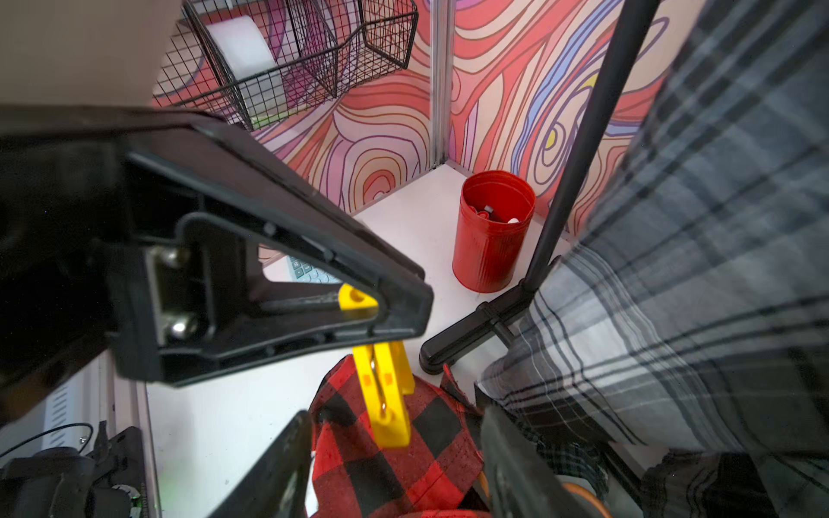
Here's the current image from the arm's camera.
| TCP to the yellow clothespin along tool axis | 8 millimeters |
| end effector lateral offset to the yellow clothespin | 6 millimeters left |
